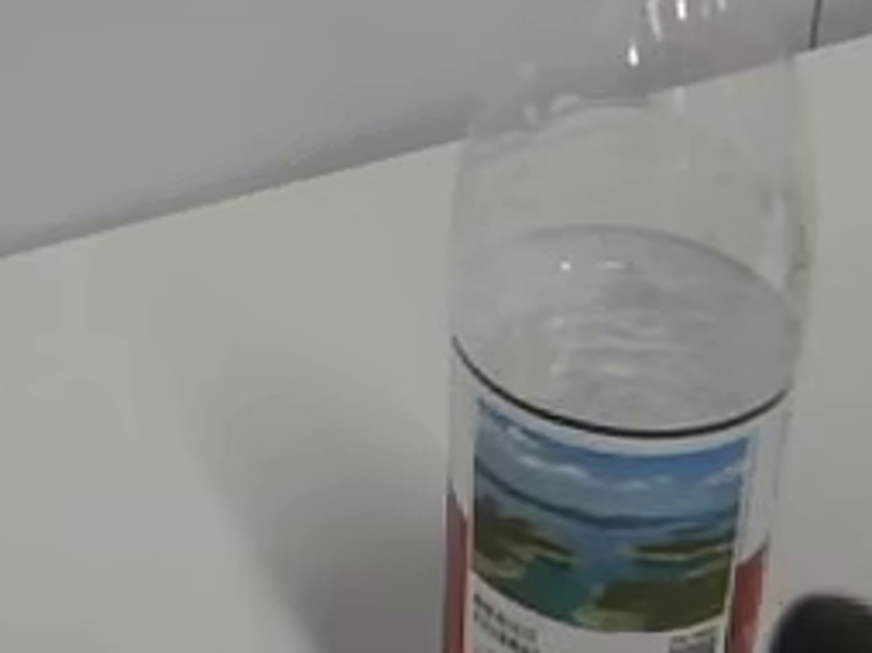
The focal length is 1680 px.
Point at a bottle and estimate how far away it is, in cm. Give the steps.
Pixel: (626, 300)
Edge pixels: (453, 334), (799, 347)
Apparent span = sqrt((799 - 453)^2 + (347 - 334)^2) = 346 px
Physical span ≈ 5.8 cm
Distance = focal length * physical span / apparent span = 1680 * 5.8 / 346 = 28.2 cm
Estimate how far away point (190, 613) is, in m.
0.42
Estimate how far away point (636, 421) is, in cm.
28.1
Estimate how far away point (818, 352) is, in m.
0.51
